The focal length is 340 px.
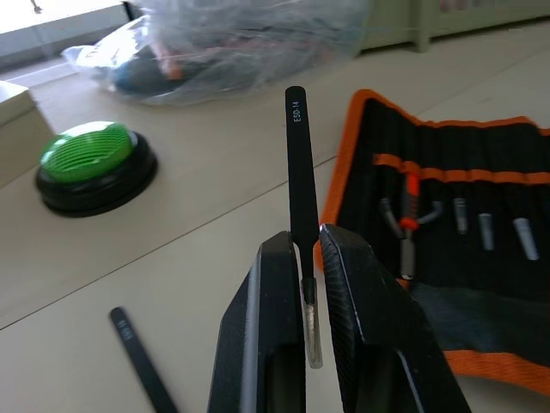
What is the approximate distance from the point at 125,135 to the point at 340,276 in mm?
216

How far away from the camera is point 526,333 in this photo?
137 millimetres

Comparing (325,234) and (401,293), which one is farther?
(325,234)

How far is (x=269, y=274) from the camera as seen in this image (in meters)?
0.070

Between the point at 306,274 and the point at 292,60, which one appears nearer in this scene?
the point at 306,274

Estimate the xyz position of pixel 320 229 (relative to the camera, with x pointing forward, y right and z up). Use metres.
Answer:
(0.101, 0.014, -0.007)

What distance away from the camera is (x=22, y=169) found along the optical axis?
26.4 centimetres

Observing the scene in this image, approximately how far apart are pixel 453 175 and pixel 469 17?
25.2cm

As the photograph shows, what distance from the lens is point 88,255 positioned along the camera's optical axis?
20.0 cm

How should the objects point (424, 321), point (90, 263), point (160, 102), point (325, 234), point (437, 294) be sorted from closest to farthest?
point (424, 321), point (325, 234), point (437, 294), point (90, 263), point (160, 102)

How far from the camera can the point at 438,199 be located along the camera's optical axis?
20.2 cm

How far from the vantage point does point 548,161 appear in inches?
8.48

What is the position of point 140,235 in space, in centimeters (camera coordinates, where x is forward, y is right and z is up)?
(20.8, -8.3, -1.8)

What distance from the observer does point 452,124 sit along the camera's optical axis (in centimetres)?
25.6

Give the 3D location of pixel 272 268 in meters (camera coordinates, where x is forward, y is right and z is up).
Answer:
(0.071, 0.000, -0.013)

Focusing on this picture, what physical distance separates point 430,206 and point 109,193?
203 millimetres

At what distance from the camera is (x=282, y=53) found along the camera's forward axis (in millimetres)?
314

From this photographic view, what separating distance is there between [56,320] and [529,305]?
22.7 cm

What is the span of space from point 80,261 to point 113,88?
0.204m

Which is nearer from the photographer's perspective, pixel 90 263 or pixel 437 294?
pixel 437 294

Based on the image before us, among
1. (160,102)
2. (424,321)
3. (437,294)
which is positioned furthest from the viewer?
(160,102)

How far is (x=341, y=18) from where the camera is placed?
328mm
